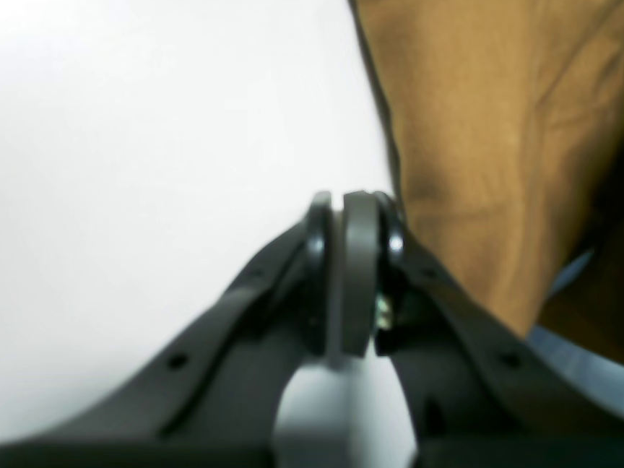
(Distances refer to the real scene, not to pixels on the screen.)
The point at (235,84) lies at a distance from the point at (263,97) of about 0.8 cm.
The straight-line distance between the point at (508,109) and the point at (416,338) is 8.9 cm.
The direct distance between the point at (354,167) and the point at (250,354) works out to 7.3 cm.
